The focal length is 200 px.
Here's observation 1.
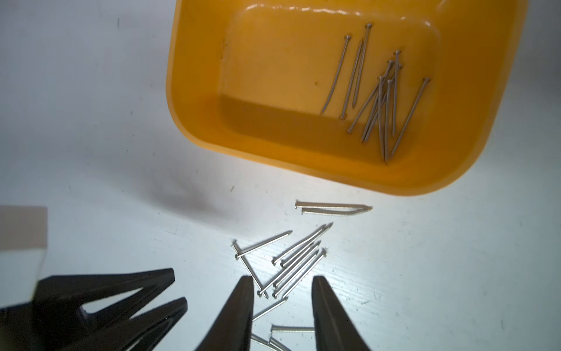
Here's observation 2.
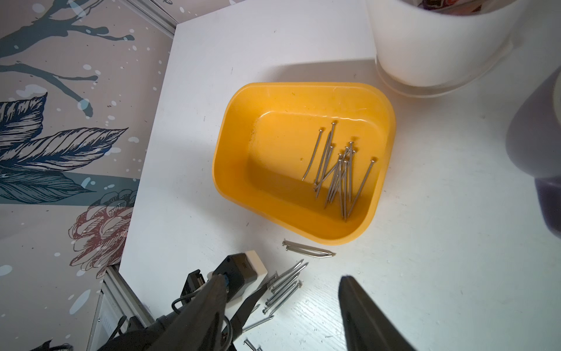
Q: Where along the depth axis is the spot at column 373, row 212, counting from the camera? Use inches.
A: From where the picture was taken, the spot at column 373, row 212 is about 7.4 in away.
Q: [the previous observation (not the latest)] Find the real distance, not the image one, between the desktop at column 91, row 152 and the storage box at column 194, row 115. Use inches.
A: The real-world distance between the desktop at column 91, row 152 and the storage box at column 194, row 115 is approximately 8.1 in.
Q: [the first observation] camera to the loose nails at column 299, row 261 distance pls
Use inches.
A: Relative to the camera, the loose nails at column 299, row 261 sit at a depth of 8.7 in.
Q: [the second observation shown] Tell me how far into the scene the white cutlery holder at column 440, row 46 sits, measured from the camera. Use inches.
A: The estimated depth of the white cutlery holder at column 440, row 46 from the camera is 6.0 in.
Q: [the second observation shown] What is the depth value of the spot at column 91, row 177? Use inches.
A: The distance between the lens and the spot at column 91, row 177 is 21.1 in.
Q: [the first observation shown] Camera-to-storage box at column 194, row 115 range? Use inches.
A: Along the camera's viewing axis, the storage box at column 194, row 115 is 7.4 in out.
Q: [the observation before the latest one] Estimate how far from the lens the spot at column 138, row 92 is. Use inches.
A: Measured from the camera, the spot at column 138, row 92 is 10.0 in away.
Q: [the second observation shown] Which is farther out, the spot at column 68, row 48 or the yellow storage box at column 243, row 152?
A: Out of the spot at column 68, row 48 and the yellow storage box at column 243, row 152, the one further from the camera is the spot at column 68, row 48.
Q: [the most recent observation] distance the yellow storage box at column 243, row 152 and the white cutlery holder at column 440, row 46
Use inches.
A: The white cutlery holder at column 440, row 46 lies at a distance from the yellow storage box at column 243, row 152 of about 11.1 in.
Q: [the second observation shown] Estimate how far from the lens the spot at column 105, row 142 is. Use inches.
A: The depth of the spot at column 105, row 142 is 21.3 in.
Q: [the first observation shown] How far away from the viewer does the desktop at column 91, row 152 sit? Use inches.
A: The desktop at column 91, row 152 sits 10.9 in from the camera.
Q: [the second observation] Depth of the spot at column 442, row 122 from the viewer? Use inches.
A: Measured from the camera, the spot at column 442, row 122 is 8.7 in away.
